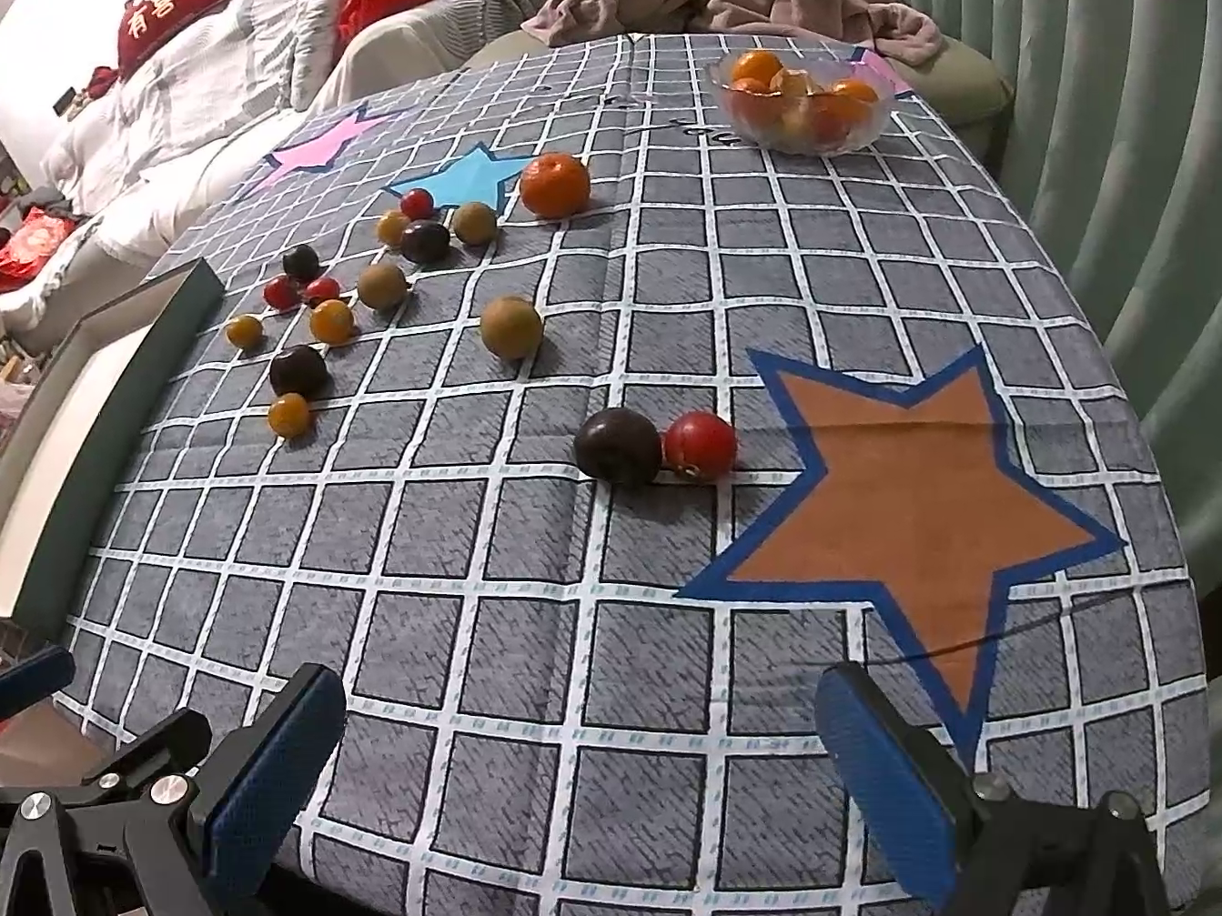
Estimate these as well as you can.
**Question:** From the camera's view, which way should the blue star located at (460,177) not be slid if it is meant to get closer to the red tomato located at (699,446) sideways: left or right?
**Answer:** Left.

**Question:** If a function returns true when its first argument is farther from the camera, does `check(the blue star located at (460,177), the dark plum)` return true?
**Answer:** Yes.

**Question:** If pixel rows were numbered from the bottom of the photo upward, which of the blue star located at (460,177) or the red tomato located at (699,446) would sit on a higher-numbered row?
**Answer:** The blue star.

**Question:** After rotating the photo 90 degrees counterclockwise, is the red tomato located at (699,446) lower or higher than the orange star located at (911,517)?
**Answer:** Lower.

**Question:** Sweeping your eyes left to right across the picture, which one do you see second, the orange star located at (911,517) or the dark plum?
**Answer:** The orange star.

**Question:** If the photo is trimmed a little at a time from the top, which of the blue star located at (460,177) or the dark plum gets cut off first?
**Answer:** The blue star.

